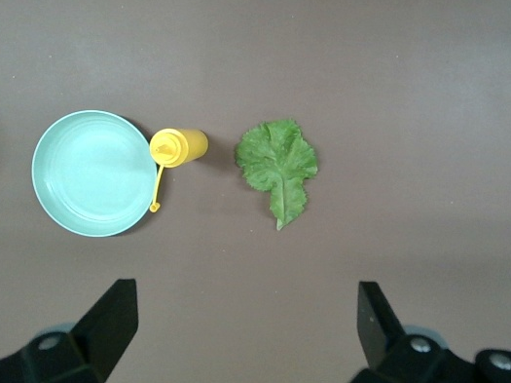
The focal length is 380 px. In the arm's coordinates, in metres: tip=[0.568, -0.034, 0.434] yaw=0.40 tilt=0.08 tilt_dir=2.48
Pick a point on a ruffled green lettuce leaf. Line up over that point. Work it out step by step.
Ruffled green lettuce leaf: pixel (275, 166)
Spot straight below the gripper: (277, 178)
Gap right in the image ≈ -0.002 m
Gap up in the image ≈ 0.018 m
Image right, in the arm's axes = (cos(yaw), sin(yaw)) = (cos(0.40), sin(0.40)) = (0.921, 0.389)
Image up, in the arm's axes = (-sin(yaw), cos(yaw)) = (-0.389, 0.921)
Move = gap right × image right + gap up × image up = -0.002 × (0.921, 0.389) + 0.018 × (-0.389, 0.921) = (-0.009, 0.016) m
Target = tip + move = (0.568, -0.034) + (-0.009, 0.016) = (0.559, -0.018) m
Length of the move = √((-0.009)² + 0.016²) = 0.018 m
Already lined up (within 0.02 m)? 0.018 < 0.02, so yes
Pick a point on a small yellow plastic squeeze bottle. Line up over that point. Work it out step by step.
Small yellow plastic squeeze bottle: pixel (178, 148)
Spot straight below the gripper: (277, 178)
Gap right in the image ≈ -0.112 m
Gap up in the image ≈ 0.053 m
Image right, in the arm's axes = (cos(yaw), sin(yaw)) = (cos(0.40), sin(0.40)) = (0.921, 0.389)
Image up, in the arm's axes = (-sin(yaw), cos(yaw)) = (-0.389, 0.921)
Move = gap right × image right + gap up × image up = -0.112 × (0.921, 0.389) + 0.053 × (-0.389, 0.921) = (-0.124, 0.005) m
Target = tip + move = (0.568, -0.034) + (-0.124, 0.005) = (0.444, -0.029) m
Length of the move = √((-0.124)² + 0.005²) = 0.124 m
Already lined up (within 0.02 m)? 0.124 ≥ 0.02, so no
